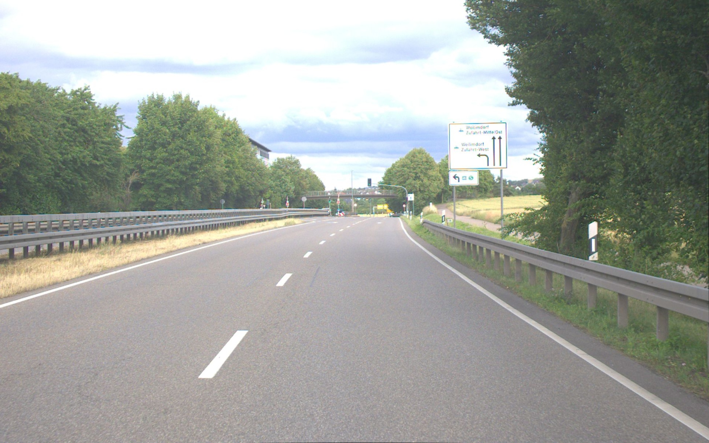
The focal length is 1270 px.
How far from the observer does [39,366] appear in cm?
1148

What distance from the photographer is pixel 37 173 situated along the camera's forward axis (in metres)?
71.8

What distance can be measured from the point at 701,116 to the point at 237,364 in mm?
10394

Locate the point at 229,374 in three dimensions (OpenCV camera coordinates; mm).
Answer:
(-1085, 1382, 11178)

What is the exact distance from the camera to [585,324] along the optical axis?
632 inches

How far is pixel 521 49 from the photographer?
3203cm

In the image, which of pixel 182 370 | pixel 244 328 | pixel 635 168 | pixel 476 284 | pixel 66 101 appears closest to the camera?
pixel 182 370

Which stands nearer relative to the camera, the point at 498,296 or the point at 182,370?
the point at 182,370

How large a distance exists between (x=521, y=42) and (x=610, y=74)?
318cm

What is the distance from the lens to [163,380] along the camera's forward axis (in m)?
10.8

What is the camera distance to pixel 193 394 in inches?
396

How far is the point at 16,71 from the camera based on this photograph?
7524cm

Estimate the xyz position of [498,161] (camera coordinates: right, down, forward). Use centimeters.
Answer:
(624, -237, 5392)

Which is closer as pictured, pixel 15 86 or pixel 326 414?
pixel 326 414

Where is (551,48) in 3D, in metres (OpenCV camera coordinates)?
(4.86, -4.08, 30.88)

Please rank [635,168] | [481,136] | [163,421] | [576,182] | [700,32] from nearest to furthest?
[163,421] < [700,32] < [635,168] < [576,182] < [481,136]

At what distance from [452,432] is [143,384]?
3242 mm

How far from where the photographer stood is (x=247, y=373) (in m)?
11.2

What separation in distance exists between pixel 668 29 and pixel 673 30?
0.56 feet

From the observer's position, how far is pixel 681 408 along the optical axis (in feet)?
30.9

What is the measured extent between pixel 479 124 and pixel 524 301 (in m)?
34.9

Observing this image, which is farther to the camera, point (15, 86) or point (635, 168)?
point (15, 86)

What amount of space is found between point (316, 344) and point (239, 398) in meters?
3.75
